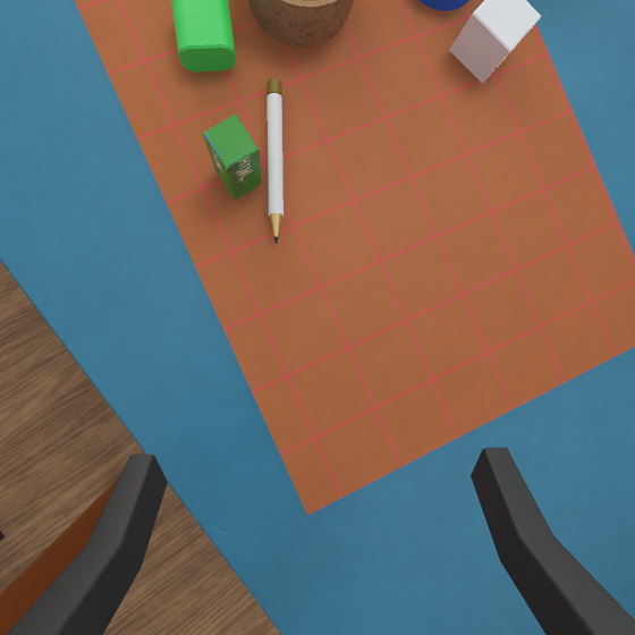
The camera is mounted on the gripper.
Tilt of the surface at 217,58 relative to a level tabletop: 90 deg
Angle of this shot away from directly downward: 7 deg
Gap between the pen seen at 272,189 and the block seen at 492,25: 5.2 in
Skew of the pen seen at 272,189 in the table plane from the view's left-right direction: 89 deg
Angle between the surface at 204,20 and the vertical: 90 deg
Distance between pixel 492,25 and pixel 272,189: 7.3 in
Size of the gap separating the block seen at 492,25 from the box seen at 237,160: 7.0 in
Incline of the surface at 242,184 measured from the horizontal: 90 deg
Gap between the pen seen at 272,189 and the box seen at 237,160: 0.2 in
